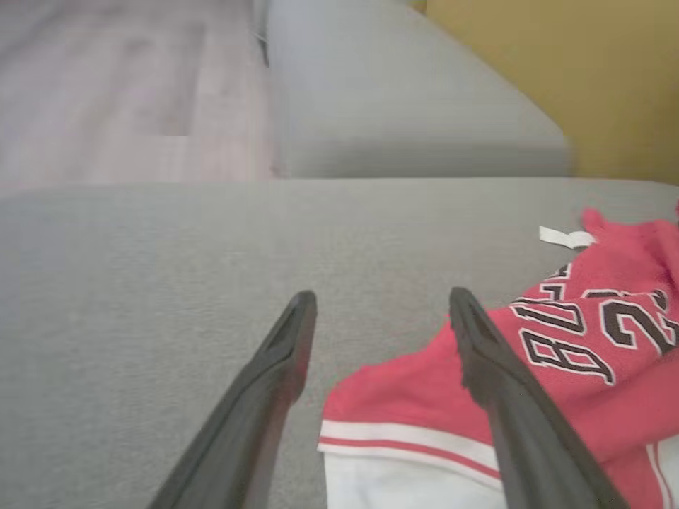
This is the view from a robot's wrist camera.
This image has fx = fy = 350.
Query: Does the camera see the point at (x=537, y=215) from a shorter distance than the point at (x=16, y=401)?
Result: No.
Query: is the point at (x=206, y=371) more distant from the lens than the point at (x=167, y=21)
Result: No.
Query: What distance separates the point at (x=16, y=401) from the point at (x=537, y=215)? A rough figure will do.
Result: 48 cm.
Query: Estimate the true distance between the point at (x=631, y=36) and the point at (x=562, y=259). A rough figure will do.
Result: 61 cm.
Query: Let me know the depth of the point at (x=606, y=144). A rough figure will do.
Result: 66 cm.
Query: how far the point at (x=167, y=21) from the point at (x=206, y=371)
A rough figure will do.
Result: 227 cm.
